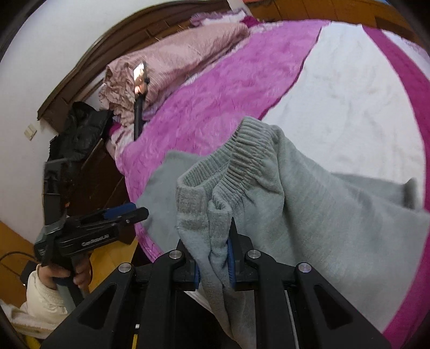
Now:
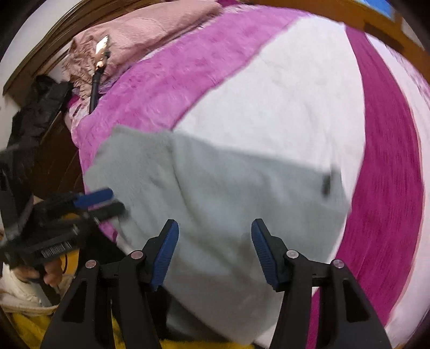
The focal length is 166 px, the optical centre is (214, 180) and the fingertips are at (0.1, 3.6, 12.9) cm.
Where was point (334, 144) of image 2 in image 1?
[401, 153]
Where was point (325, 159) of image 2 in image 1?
[396, 169]
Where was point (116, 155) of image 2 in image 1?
[172, 184]
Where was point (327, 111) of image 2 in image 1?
[385, 120]
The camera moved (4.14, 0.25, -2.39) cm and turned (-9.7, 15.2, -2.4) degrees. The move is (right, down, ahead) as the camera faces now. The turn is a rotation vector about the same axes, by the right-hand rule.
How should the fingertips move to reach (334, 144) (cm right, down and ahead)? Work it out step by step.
Match in image 1: (401, 153)
Lens distortion: too large to triangulate
Estimated depth ≈ 18.2 cm
Right of the camera ≈ 16.6 cm
Down from the camera ≈ -4.9 cm
From the fingertips = (right, down, depth) - fingertips = (16.6, -4.9, 18.2) - (0.1, 3.6, 12.9) = (16.5, -8.5, 5.3) cm
Between the fingers? no
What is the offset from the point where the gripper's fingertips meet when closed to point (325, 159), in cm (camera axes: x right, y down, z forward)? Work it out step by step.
Match in image 1: (396, 169)
Lens distortion: too large to triangulate
Estimated depth ≈ 17.8 cm
Right of the camera ≈ 14.2 cm
Down from the camera ≈ -2.7 cm
From the fingertips = (right, down, depth) - fingertips = (14.2, -2.7, 17.8) - (0.1, 3.6, 12.9) = (14.1, -6.3, 4.9) cm
Between the fingers? no
